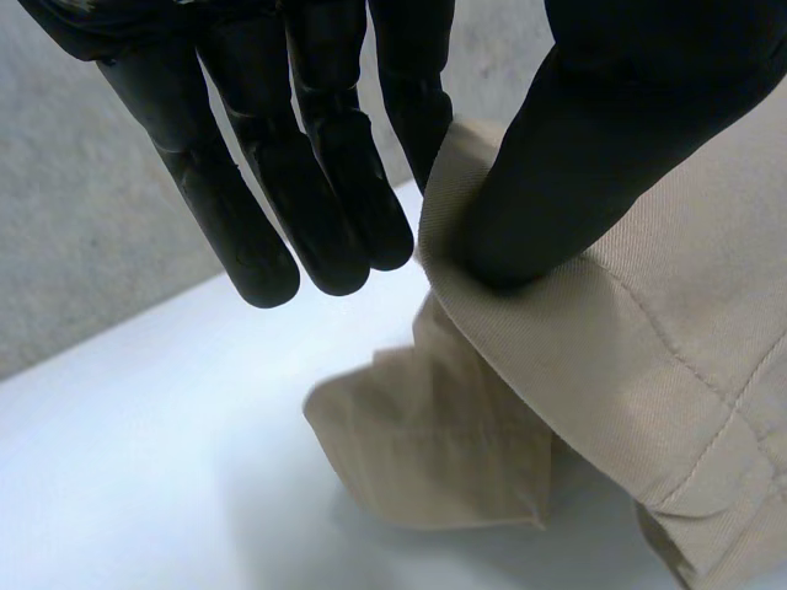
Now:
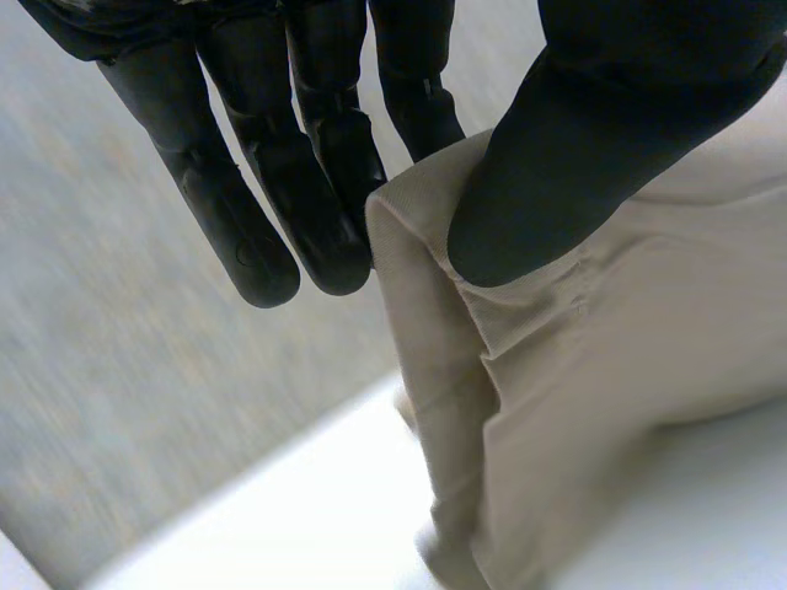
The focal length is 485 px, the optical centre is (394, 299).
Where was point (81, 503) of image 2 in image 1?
out of view
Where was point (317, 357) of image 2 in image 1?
[112, 221]
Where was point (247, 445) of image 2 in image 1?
[21, 307]
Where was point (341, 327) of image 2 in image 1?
[142, 193]
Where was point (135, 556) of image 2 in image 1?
out of view
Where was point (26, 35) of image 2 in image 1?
out of view
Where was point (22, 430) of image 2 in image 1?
out of view
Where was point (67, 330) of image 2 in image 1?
out of view
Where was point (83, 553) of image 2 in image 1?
out of view
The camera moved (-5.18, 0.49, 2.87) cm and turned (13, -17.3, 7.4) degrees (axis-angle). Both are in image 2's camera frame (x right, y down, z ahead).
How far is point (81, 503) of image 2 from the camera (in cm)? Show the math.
In image 1: out of view, so can't triangulate
Depth ≈ 54.7 cm
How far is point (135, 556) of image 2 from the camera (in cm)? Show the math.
In image 1: out of view, so can't triangulate
Depth ≈ 56.2 cm
